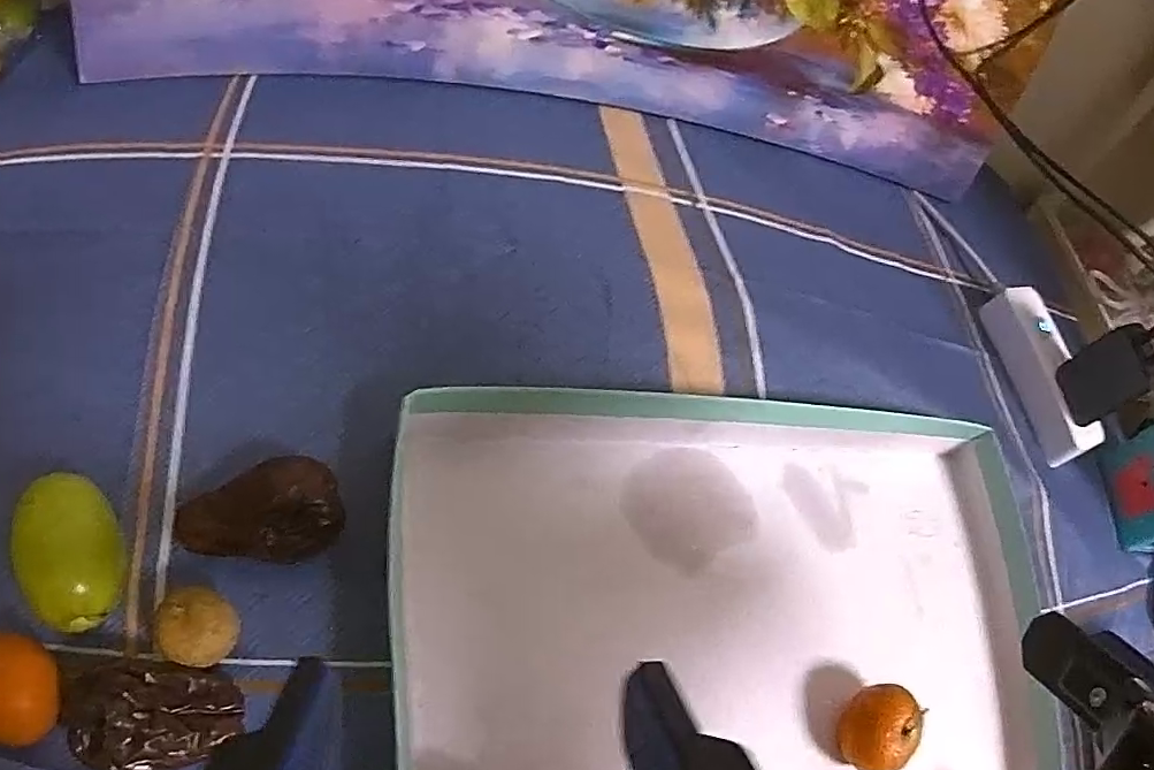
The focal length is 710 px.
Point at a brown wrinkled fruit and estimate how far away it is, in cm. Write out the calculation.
Location: (279, 511)
Opposite edges: (259, 464), (259, 559)
Span in pixels = 559 − 464 = 95 px
Actual span ≈ 2.9 cm
Distance from the camera = focal length × actual span / span in pixels = 710 × 2.9 / 95 = 21.7 cm
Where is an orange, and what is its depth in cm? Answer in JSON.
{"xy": [10, 677], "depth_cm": 17.1}
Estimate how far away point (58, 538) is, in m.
0.183
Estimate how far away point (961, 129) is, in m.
0.348
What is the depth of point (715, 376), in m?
0.283
